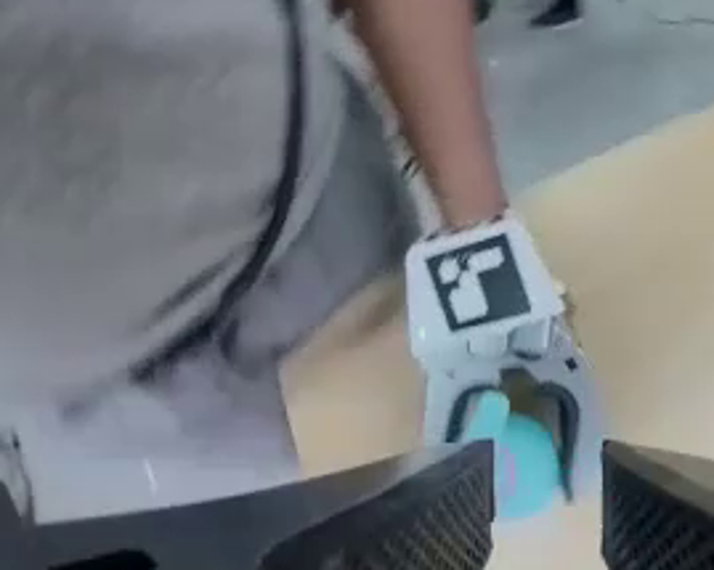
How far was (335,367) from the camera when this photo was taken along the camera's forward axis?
426 millimetres

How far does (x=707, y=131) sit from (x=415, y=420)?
457mm

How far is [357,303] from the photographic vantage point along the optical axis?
0.438 metres

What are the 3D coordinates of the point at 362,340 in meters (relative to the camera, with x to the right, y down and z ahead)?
(0.004, 0.056, 0.422)

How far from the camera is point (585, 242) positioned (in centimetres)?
34.9

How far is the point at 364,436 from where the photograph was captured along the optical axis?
1.268 feet

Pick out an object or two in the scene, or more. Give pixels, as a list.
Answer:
- bottle (521,459)

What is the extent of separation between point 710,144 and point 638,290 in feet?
0.696

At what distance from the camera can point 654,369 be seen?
28.1cm

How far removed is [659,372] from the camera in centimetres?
27.8

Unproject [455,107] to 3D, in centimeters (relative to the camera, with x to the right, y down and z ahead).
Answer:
(5.8, -11.9, 25.2)

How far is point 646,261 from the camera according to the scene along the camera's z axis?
1.024 feet

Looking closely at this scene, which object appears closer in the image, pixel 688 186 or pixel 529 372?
pixel 529 372

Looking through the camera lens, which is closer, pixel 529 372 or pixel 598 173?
pixel 529 372

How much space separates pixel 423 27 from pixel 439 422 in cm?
25.4

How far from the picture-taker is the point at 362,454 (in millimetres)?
382

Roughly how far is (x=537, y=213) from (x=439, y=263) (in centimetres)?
23.7

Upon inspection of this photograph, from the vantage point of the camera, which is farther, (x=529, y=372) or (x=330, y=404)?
(x=330, y=404)
